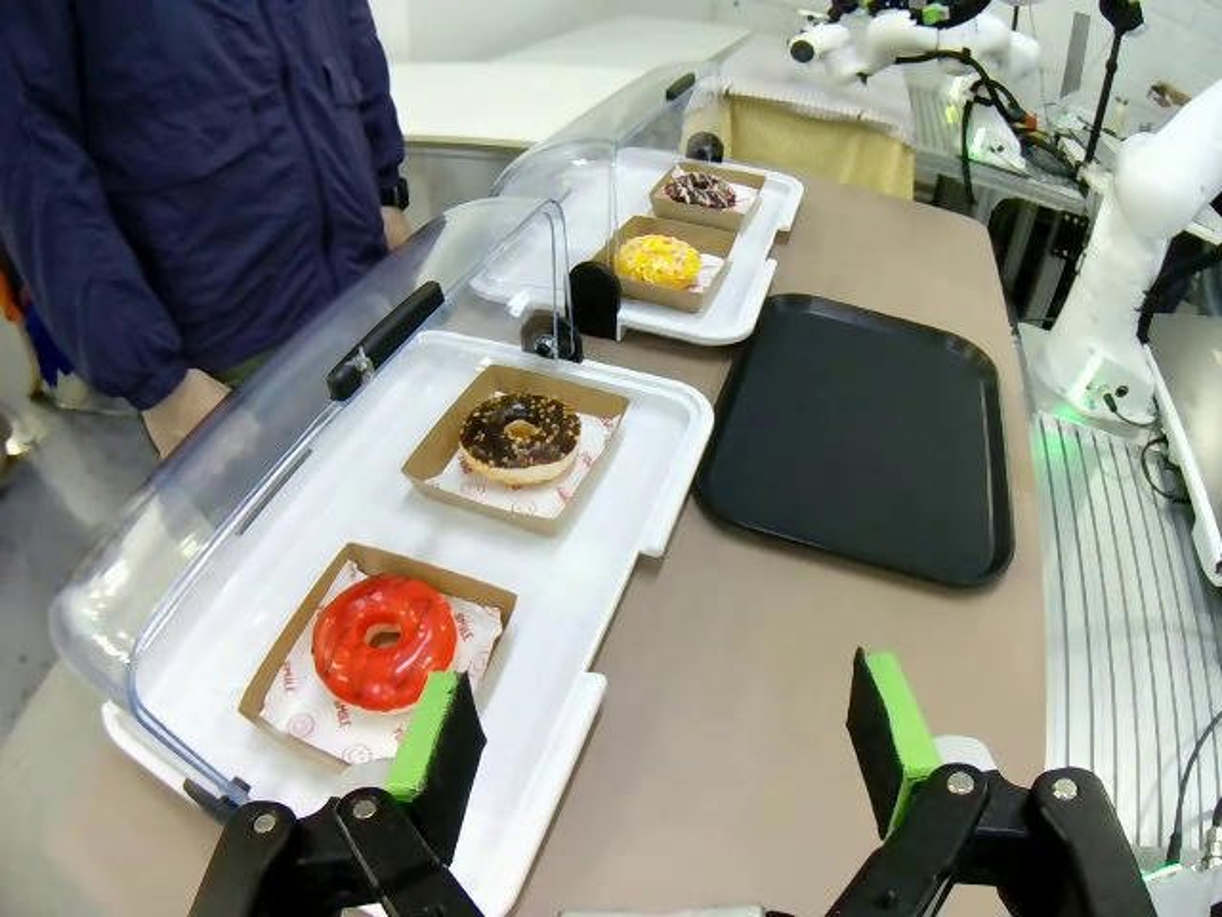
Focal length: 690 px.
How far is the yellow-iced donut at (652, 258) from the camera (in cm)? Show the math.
Actual size ≈ 9.1 cm
Edge pixels: (616, 251), (699, 268)
Apparent size = √((699 − 616)² + (268 − 251)²) = 85 px
Depth = focal length × actual size / apparent size = 690 × 9.1 / 85 = 73.9 cm
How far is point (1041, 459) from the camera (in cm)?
75.6
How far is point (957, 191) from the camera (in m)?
1.825
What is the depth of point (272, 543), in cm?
48.5
